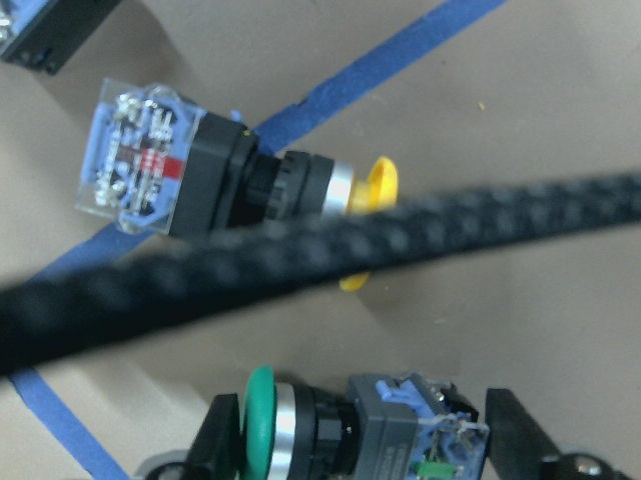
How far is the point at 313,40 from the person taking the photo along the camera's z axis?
0.139 meters

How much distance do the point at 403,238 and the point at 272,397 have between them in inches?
2.33

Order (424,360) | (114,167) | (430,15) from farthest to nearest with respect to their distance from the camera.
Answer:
1. (424,360)
2. (430,15)
3. (114,167)

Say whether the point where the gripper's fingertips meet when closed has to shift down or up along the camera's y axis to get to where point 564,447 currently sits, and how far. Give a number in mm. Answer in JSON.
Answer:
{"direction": "down", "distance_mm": 20}

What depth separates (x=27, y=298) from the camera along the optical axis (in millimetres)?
118

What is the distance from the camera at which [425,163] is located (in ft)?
0.491

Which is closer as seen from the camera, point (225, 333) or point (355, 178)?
point (355, 178)

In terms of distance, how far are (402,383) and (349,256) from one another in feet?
0.178

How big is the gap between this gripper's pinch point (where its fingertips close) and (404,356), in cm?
2.4

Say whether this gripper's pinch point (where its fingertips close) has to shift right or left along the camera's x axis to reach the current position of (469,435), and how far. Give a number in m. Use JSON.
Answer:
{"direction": "right", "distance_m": 0.031}

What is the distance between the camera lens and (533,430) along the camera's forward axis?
0.394 feet

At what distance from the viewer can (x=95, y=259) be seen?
143 millimetres

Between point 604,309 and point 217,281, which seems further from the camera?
point 604,309

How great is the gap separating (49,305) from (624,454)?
8.19 inches

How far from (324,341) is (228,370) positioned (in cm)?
3.3

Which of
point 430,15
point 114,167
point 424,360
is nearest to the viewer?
point 114,167

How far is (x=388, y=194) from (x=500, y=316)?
0.074 metres

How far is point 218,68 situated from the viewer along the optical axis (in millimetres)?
137

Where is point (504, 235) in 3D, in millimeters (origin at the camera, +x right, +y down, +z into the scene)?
(60, -2, 153)

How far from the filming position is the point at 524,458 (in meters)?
0.117

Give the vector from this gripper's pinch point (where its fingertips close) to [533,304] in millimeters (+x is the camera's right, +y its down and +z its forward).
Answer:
(61, -35, 3)

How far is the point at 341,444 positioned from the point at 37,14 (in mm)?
133

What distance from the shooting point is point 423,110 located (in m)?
0.146

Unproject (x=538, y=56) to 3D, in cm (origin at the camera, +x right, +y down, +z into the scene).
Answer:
(6.8, -5.9, 14.7)

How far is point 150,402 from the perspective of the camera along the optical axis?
15.3cm

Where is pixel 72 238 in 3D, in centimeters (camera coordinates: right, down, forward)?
(-7.6, -0.1, 14.1)

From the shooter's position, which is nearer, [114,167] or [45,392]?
[114,167]
